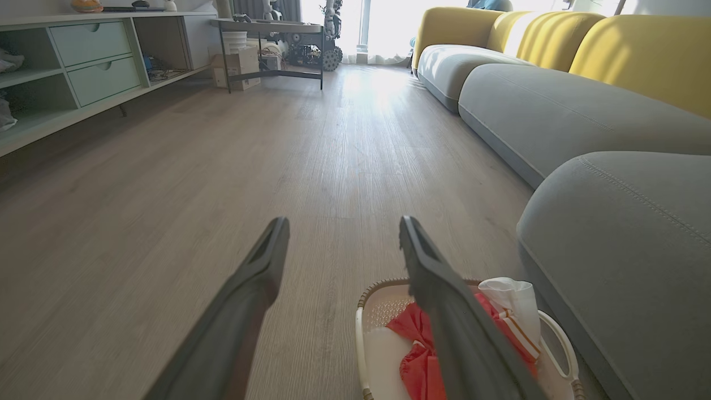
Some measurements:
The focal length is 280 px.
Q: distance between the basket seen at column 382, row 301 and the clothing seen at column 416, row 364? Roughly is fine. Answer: Roughly 0.11 m
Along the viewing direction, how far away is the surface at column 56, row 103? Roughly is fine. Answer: Roughly 1.07 m
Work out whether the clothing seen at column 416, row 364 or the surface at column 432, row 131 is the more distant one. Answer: The surface at column 432, row 131
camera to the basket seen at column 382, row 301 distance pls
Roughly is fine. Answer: Roughly 0.50 m
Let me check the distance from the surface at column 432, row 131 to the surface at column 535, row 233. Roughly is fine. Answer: Roughly 1.11 m
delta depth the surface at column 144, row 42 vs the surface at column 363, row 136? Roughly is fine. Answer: Roughly 0.25 m
